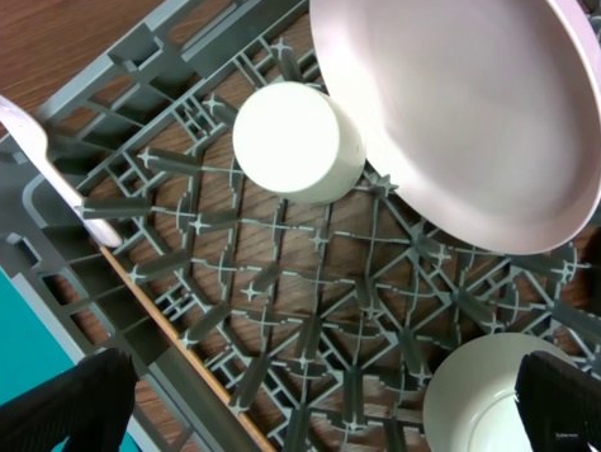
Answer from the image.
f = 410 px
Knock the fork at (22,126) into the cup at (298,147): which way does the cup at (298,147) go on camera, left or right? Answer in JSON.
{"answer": "right"}
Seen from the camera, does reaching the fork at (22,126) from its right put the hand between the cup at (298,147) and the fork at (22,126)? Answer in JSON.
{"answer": "yes"}
